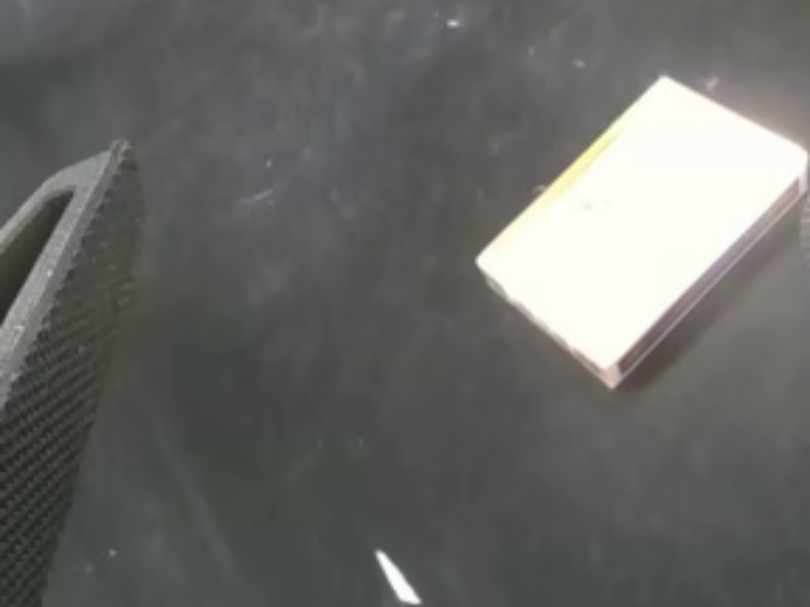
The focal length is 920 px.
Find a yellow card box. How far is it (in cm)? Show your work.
Pixel: (665, 203)
Edge pixels: (541, 328), (745, 119)
Size in pixels = √((745 - 541)² + (328 - 119)²) = 292 px
Physical size ≈ 9.8 cm
Distance from the camera = focal length × physical size / size in pixels = 920 × 9.8 / 292 = 30.9 cm
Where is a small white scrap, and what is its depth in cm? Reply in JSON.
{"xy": [395, 574], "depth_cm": 28.7}
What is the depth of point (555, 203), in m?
0.315
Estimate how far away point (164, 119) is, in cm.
43.6
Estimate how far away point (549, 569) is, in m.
0.271
